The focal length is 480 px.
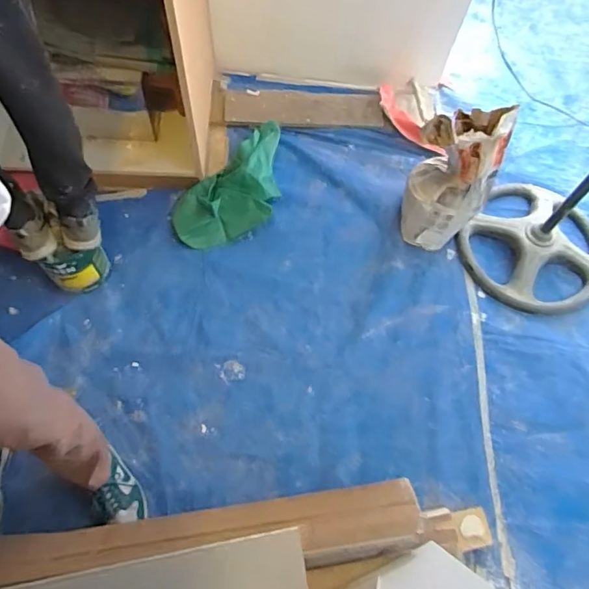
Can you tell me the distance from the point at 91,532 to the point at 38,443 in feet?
1.348

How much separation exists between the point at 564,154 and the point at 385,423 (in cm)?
123.8

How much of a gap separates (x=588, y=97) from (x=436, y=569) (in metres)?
1.917

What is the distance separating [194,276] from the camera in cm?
149.7

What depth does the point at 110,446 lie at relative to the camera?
121.9 cm

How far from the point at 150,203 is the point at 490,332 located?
1.146 m

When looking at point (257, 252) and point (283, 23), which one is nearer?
point (257, 252)

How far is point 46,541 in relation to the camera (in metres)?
1.094

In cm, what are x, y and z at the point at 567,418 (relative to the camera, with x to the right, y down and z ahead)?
(76.4, 34.8, 135.0)

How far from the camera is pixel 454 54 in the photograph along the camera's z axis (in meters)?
2.001

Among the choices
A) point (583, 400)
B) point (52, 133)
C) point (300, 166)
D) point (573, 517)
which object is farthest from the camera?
point (300, 166)

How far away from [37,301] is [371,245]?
104.3cm

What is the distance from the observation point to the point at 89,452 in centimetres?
100.4

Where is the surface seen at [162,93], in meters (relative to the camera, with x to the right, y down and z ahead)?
(-0.424, -0.645, 1.549)

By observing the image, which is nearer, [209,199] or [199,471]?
[199,471]

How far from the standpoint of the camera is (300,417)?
4.314 ft

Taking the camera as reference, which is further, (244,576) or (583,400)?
(583,400)

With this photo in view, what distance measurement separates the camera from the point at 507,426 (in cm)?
133.1

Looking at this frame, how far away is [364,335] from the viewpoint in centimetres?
144.7

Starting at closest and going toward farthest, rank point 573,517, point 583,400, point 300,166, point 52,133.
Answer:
point 52,133
point 573,517
point 583,400
point 300,166

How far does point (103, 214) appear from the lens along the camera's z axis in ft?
5.155

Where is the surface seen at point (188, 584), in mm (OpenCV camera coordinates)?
(-221, 608, 1012)

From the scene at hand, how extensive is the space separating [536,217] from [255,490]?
3.893ft
